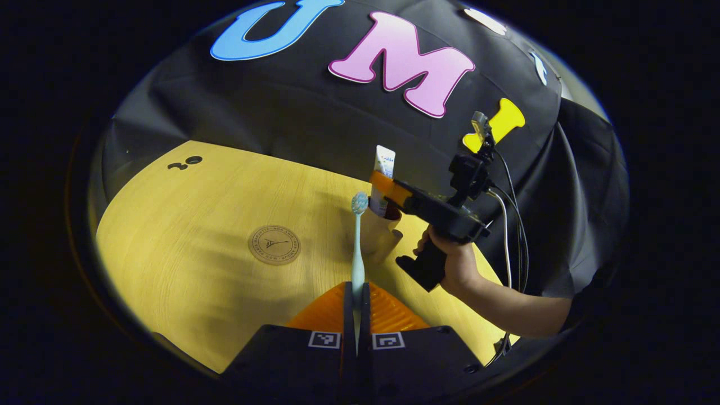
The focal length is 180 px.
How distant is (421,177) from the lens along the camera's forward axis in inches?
24.24

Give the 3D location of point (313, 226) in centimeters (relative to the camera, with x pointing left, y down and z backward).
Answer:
(8.6, 4.1, -33.0)

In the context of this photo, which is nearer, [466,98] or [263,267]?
[263,267]

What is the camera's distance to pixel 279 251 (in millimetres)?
249

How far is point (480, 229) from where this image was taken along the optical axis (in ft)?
0.554

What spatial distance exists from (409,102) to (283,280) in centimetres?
53.0

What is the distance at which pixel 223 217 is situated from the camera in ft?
0.798

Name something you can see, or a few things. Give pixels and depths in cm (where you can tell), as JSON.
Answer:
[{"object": "round brown cork coaster", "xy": [274, 244], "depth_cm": 25.6}, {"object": "pale blue toothbrush", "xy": [358, 242]}]

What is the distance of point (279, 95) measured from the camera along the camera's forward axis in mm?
329

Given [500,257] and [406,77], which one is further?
[500,257]

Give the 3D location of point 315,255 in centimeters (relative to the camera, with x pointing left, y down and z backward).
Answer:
(7.0, 8.8, -27.4)

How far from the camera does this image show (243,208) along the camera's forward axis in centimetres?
28.3

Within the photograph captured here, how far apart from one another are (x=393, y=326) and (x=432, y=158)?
591 millimetres

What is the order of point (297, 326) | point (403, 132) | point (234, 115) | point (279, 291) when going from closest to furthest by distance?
point (297, 326)
point (279, 291)
point (234, 115)
point (403, 132)

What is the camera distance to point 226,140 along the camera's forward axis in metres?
0.390

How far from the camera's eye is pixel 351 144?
1.609 feet

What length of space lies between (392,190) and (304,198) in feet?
0.746

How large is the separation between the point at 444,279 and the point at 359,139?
0.444 m
